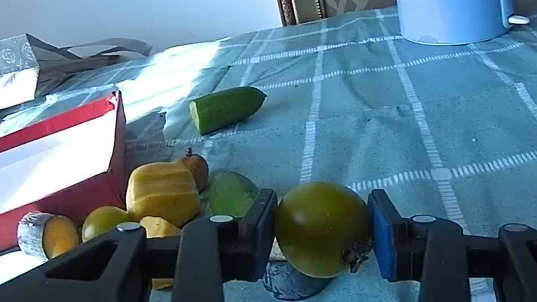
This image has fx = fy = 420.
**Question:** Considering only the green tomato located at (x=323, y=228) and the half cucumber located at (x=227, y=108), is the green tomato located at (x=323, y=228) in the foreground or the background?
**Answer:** The foreground.

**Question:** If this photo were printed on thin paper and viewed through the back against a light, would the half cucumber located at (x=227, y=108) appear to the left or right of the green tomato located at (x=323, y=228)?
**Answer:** Right.

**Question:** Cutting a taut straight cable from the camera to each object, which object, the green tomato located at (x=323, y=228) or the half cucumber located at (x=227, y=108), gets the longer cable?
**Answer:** The half cucumber.

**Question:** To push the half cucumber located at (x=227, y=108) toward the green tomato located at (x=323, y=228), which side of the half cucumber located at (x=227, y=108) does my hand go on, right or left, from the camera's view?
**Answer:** Left.

